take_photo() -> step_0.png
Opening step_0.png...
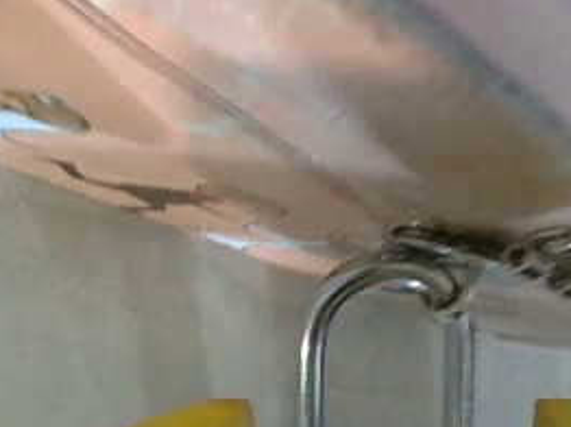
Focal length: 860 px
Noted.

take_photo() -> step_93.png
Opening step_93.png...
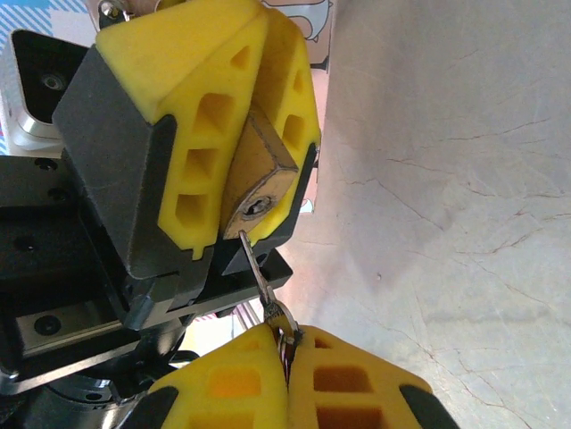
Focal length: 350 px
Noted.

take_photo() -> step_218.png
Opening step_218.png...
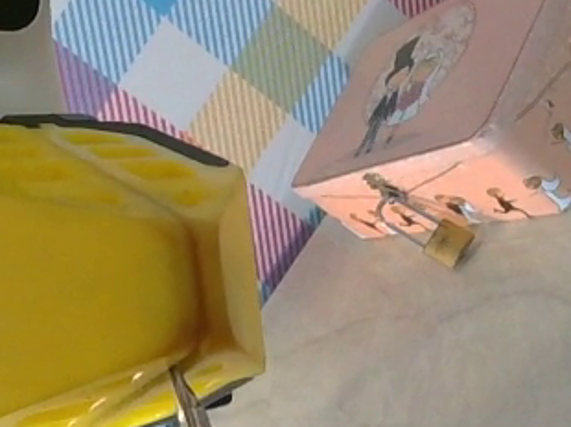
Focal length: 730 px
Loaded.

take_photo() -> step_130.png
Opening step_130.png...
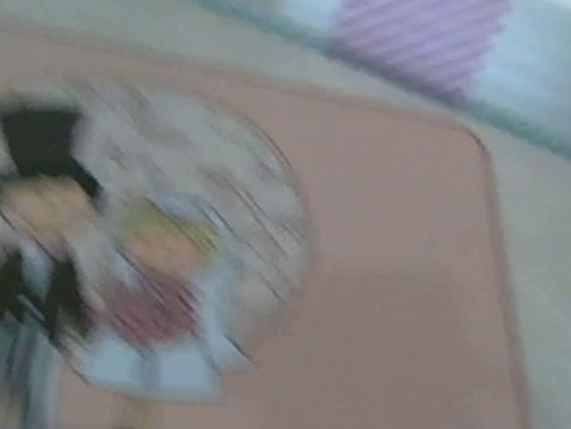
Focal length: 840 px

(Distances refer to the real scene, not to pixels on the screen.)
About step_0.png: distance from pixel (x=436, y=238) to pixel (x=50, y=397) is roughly 2.5 inches
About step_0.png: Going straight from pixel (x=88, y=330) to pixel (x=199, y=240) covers 1.0 inches.
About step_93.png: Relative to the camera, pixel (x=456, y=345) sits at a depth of 6.4 inches.
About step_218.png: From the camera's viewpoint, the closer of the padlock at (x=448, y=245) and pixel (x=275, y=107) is the padlock at (x=448, y=245).
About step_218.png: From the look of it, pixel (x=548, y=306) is 17.6 inches from the camera.
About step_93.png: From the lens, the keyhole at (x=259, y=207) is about 3.7 inches away.
